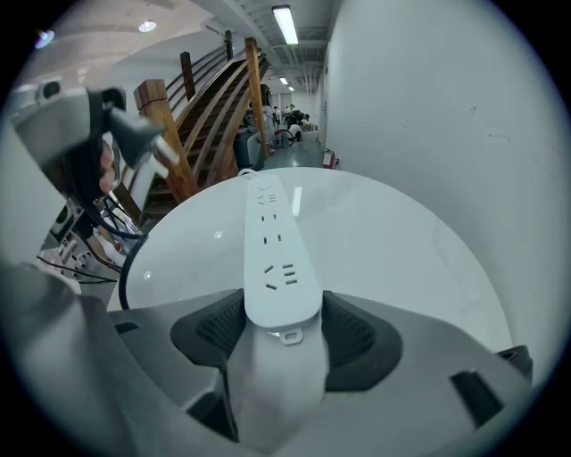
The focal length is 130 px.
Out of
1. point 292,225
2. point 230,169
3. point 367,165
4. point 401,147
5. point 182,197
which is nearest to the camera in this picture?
point 292,225

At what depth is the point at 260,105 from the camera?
1.802 m

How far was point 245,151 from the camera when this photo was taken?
178.0 centimetres

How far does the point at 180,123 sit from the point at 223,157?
75.6 cm

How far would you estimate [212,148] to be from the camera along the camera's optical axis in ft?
4.458

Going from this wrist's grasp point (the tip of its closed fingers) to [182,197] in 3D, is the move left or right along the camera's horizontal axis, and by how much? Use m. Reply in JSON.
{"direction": "left", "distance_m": 0.799}

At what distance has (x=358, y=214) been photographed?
15.5 cm

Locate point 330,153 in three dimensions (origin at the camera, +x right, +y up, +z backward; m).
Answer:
(0.531, 0.867, -1.450)

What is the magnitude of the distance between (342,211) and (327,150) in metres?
1.668

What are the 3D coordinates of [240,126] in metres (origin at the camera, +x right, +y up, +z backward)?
(-0.704, 1.555, -1.746)

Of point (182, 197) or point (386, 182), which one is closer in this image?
point (386, 182)

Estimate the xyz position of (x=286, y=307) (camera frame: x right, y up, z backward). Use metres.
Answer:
(0.001, -0.054, -0.082)

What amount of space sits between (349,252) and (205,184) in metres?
1.536

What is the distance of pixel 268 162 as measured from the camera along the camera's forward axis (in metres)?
2.601

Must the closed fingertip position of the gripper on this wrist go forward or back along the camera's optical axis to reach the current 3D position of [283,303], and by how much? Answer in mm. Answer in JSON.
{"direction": "back", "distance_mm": 23}

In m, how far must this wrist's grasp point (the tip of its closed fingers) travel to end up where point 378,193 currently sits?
0.192

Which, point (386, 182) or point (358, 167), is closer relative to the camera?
point (386, 182)

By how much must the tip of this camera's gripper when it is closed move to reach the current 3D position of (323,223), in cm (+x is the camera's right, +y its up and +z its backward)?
(5.0, 5.7, -4.5)

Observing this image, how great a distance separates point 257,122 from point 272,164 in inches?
32.67

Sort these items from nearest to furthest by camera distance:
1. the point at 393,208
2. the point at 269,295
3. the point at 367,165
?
the point at 269,295 → the point at 393,208 → the point at 367,165

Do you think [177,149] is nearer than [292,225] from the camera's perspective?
No

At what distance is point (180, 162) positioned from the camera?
2.450 ft

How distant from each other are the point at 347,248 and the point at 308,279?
0.215 feet

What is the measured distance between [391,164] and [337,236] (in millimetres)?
524

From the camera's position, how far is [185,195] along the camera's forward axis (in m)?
0.871

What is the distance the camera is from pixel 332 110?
1523 millimetres

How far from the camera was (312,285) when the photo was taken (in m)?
0.091
